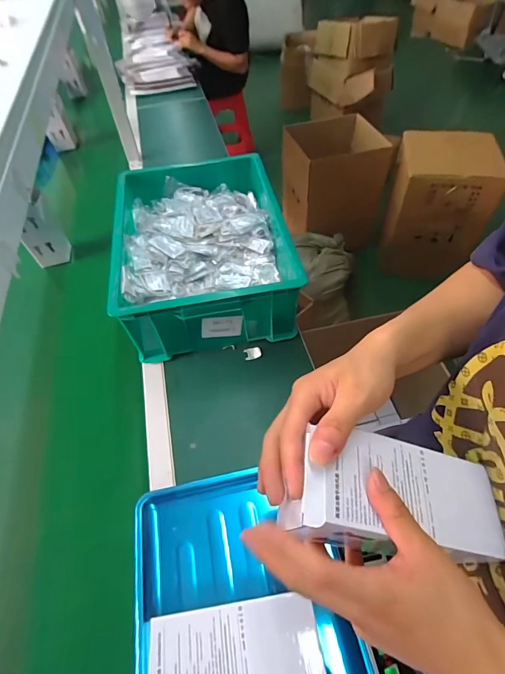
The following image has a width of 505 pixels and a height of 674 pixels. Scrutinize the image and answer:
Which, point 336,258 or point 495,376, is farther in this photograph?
point 336,258

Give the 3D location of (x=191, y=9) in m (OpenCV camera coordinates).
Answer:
(-0.339, -1.806, 1.971)

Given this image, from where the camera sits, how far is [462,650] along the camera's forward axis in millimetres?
210

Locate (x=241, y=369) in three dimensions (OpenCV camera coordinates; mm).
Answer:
(-23, 66, 736)

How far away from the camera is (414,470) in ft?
0.909

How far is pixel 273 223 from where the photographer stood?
0.833m

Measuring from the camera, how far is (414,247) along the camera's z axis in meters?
1.706

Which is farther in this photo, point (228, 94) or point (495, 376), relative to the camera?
point (228, 94)

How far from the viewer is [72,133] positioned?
1457 millimetres

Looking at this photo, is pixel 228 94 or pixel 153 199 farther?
pixel 228 94

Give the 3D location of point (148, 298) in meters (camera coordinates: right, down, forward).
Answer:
(-0.199, -0.073, 0.685)

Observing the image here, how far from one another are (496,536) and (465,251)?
1698 mm

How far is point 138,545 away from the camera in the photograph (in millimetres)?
448

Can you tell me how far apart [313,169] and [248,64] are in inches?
47.82

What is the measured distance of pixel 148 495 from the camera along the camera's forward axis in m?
0.480

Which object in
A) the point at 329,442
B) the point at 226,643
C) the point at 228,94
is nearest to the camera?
the point at 329,442

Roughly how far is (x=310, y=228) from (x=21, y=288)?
4.632 ft

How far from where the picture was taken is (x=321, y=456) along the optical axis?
0.791ft

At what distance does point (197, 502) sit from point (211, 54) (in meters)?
2.480

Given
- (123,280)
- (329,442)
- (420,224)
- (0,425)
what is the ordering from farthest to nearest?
(420,224) → (0,425) → (123,280) → (329,442)

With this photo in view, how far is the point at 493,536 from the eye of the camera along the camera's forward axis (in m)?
0.276

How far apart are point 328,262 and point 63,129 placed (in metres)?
1.176

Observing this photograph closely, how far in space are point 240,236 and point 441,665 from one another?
746 millimetres
